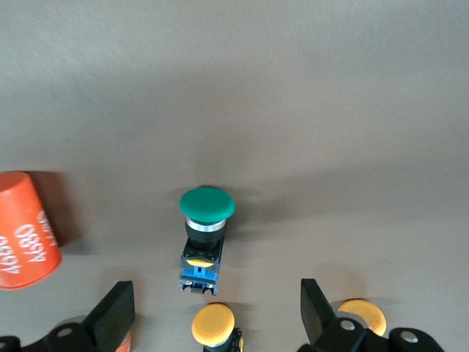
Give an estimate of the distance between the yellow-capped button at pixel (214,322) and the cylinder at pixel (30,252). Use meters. 0.159 m
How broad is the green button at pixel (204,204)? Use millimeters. 38 mm
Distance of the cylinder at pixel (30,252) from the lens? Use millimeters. 213 mm
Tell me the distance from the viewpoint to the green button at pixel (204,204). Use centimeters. 19.4 cm
